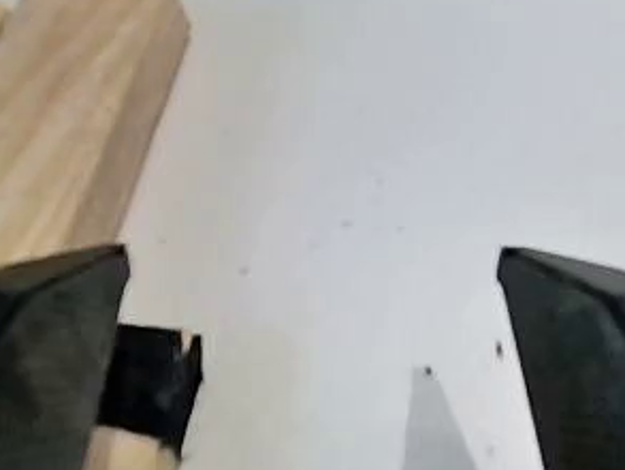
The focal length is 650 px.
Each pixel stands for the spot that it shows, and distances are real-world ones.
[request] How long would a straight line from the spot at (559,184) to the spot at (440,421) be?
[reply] approx. 6 cm
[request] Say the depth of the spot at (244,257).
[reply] approx. 14 cm
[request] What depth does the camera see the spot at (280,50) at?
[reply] approx. 17 cm
